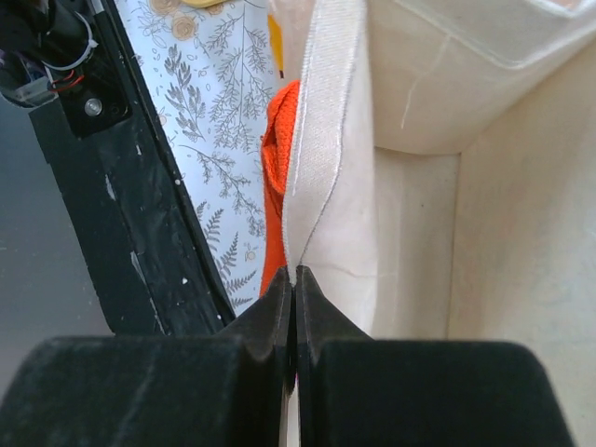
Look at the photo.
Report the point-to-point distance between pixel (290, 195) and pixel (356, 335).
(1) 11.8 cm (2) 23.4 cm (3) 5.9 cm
(3) 5.9 cm
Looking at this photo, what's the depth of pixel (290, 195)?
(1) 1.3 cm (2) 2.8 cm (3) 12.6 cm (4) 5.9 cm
(3) 12.6 cm
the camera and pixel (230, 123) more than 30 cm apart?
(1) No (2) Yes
(2) Yes
